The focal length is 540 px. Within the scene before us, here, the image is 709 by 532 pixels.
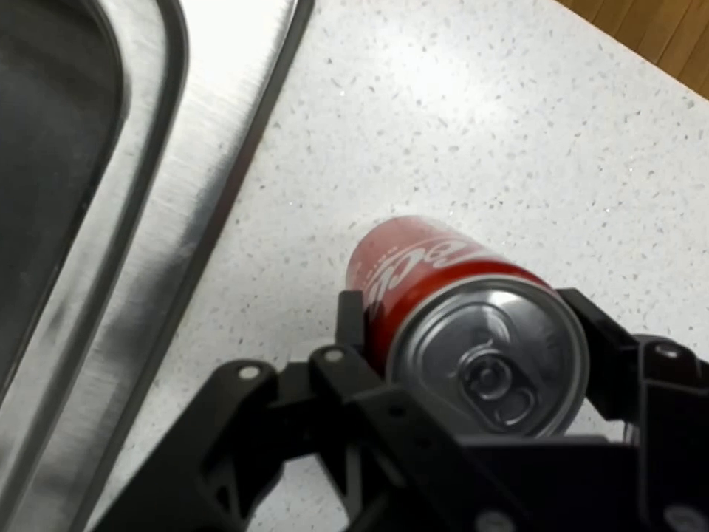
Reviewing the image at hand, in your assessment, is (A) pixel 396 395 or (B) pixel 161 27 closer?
(A) pixel 396 395

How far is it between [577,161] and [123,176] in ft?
0.63

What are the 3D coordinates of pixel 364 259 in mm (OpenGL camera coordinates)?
(4, 2, -196)

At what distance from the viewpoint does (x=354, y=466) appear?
10.3 centimetres

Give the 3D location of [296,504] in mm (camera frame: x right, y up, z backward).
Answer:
(-27, -111, -253)

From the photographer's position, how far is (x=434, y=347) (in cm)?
14.2

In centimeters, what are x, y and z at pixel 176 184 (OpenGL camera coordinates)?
(-7.0, 3.2, -21.4)

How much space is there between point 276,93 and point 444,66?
7.0cm

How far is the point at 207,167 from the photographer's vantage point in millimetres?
214

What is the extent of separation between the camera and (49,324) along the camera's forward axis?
221mm

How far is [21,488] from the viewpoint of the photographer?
0.762 feet

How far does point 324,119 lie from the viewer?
0.716ft

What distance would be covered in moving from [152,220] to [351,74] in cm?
9.9

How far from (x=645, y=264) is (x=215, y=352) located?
0.662 feet

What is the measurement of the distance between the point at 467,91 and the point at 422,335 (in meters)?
0.13

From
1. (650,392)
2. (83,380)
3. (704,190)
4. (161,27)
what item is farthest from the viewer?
(704,190)

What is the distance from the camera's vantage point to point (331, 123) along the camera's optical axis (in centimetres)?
21.9

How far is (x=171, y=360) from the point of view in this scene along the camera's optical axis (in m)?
0.23

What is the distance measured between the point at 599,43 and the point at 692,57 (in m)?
1.11

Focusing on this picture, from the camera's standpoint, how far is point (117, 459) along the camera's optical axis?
9.30 inches

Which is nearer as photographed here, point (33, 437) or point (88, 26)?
point (88, 26)

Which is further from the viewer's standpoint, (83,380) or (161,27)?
(83,380)

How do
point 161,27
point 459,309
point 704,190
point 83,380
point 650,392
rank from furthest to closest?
point 704,190, point 83,380, point 161,27, point 459,309, point 650,392
